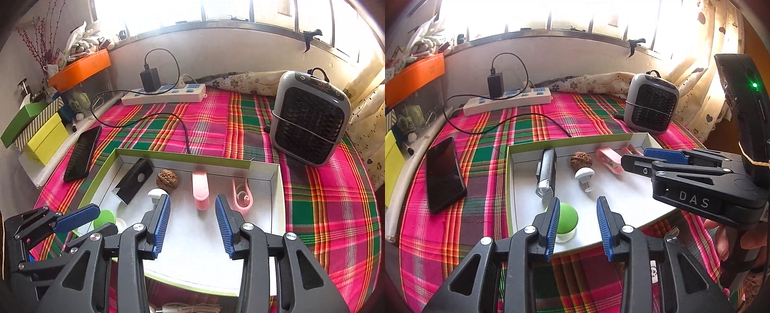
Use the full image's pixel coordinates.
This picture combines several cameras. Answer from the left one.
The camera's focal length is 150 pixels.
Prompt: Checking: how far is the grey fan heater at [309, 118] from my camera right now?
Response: 14.4 cm

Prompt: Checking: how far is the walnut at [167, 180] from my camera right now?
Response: 17.9 cm

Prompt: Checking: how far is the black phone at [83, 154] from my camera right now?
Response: 26.2 cm

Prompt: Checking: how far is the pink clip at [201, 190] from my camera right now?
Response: 16.2 cm

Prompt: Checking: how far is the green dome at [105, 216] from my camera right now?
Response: 14.3 cm

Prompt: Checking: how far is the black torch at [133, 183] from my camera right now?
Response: 18.6 cm

